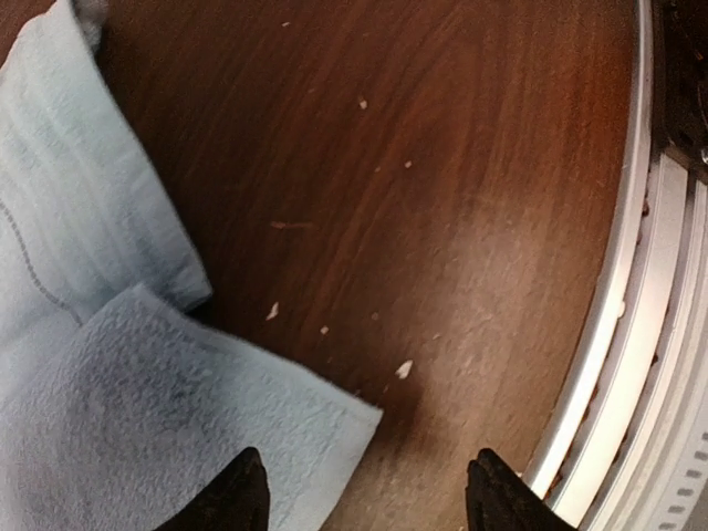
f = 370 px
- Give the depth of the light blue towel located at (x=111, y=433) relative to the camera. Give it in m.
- 0.118 metres
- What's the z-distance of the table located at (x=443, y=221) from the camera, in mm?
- 136 millimetres
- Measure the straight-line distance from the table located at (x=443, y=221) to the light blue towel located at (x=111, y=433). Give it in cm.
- 15.8 centimetres
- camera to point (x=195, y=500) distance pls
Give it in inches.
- 2.5 inches
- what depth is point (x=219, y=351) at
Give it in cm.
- 12.0 centimetres
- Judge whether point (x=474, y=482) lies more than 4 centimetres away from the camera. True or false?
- True
